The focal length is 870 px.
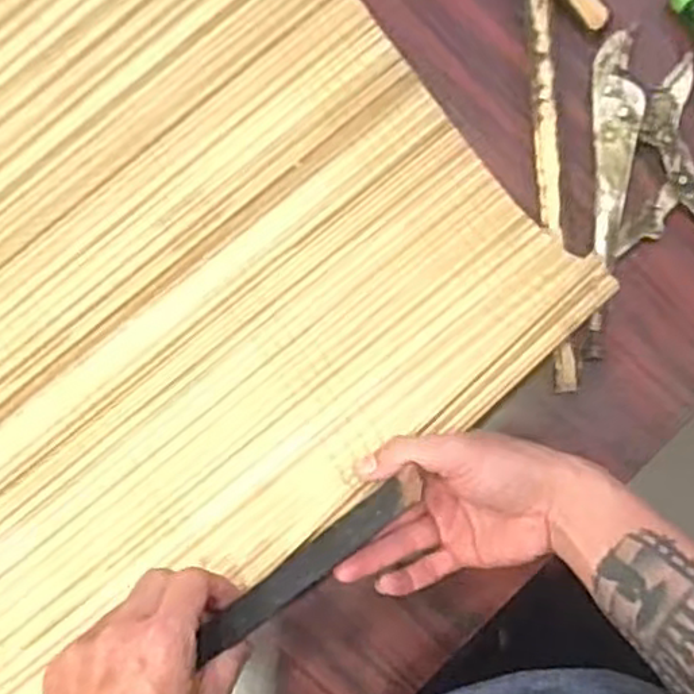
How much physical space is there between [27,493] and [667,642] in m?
0.441

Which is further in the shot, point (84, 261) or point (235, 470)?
point (84, 261)

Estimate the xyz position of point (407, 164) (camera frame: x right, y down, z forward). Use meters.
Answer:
(0.045, -0.122, 0.632)

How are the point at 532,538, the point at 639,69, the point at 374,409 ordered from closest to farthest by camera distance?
the point at 532,538 → the point at 374,409 → the point at 639,69

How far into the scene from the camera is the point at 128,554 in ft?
1.900

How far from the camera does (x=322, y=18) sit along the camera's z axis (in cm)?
65.2

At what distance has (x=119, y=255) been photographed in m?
0.645

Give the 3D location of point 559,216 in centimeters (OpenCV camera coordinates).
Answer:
(14.7, -8.6, 60.3)

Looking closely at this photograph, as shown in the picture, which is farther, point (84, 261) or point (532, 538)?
point (84, 261)

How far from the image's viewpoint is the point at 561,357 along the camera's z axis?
1.934ft

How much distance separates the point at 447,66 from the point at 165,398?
0.301 meters

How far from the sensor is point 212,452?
59.6 centimetres

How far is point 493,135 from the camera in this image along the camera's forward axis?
622mm

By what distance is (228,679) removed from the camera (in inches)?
17.38

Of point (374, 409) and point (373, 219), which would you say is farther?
point (373, 219)

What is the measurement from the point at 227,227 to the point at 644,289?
29.2 cm

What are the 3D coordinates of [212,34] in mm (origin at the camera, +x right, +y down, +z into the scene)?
(-87, -207, 659)

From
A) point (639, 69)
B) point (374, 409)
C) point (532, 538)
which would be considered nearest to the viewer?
point (532, 538)

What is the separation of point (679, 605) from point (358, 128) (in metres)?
0.396

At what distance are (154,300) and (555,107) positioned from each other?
0.990ft

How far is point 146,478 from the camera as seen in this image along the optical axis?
603mm

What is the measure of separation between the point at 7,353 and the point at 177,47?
24.0 centimetres

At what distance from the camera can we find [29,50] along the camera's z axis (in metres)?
0.678
